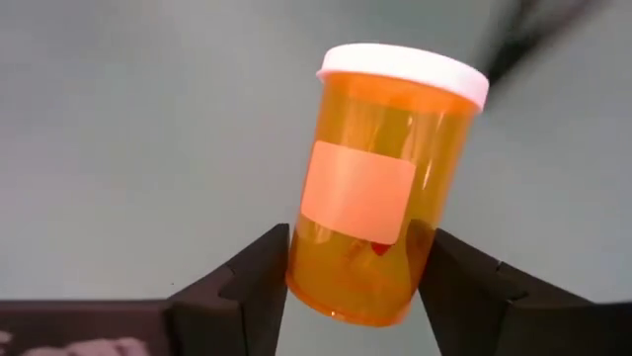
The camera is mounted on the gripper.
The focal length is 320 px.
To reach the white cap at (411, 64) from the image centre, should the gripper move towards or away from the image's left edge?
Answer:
Away from.
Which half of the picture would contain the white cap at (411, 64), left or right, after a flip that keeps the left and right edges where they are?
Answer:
Right.
